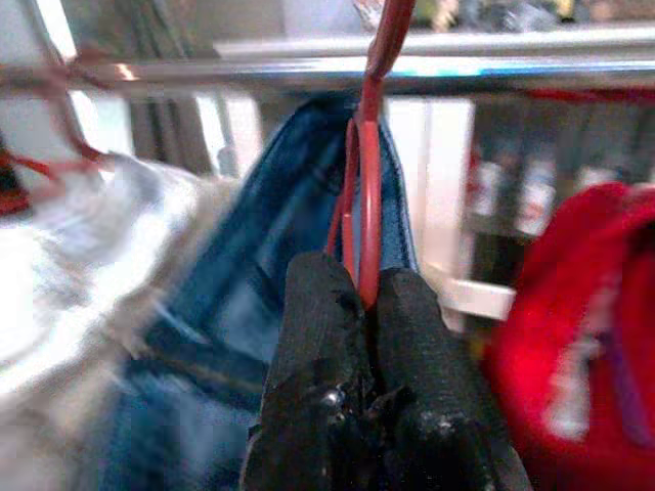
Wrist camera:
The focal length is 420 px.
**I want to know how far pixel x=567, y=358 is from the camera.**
25.0 centimetres

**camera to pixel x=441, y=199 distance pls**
71.2 centimetres

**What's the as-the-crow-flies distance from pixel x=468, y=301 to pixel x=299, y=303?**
76.3 centimetres

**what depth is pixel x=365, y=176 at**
8.7 centimetres

